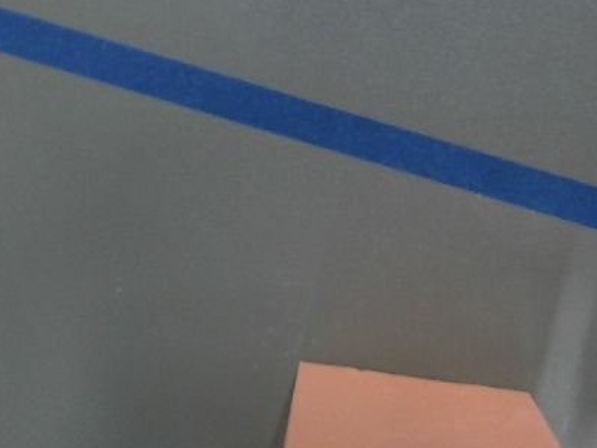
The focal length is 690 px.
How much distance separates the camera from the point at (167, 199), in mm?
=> 171 mm
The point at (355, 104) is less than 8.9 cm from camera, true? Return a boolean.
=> False
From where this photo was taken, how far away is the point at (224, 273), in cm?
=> 17.3 cm
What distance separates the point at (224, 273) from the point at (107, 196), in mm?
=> 34 mm
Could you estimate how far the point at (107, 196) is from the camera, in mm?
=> 172 mm
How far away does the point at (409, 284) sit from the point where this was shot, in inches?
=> 6.7 in
